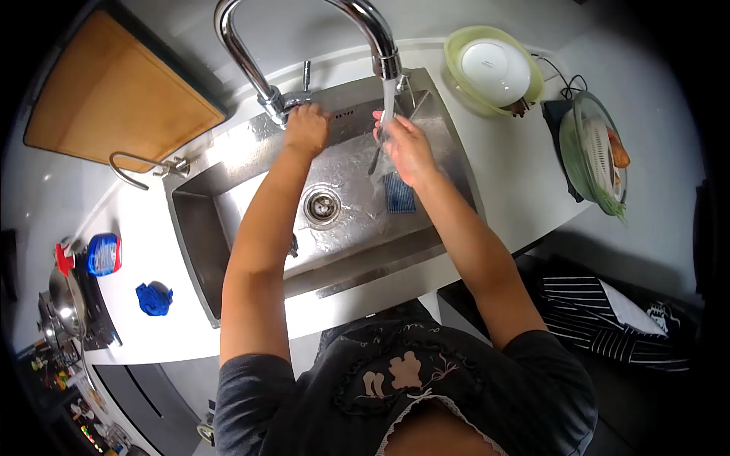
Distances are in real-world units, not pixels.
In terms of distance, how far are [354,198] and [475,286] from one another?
46.2cm

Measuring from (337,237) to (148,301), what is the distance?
1.966 feet

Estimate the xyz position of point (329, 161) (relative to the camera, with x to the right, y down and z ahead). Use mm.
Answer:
(-76, -232, 670)

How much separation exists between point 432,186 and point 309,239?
455 mm

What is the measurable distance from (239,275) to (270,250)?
1.78 inches

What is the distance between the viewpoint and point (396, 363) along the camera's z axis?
11.34 inches

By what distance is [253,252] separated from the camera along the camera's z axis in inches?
9.44

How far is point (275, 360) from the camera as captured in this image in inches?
7.43

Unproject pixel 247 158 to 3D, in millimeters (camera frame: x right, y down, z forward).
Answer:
(-275, -205, 527)

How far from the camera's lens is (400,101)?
640 millimetres

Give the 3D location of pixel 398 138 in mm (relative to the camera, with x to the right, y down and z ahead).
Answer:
(64, -149, 320)

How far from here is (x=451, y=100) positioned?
452 millimetres

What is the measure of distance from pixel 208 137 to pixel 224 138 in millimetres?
150

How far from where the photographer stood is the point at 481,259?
28.9 cm

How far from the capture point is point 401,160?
335 mm

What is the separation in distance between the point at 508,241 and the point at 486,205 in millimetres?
119

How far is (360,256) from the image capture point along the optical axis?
27.75 inches

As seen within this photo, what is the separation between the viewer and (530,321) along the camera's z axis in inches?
8.51
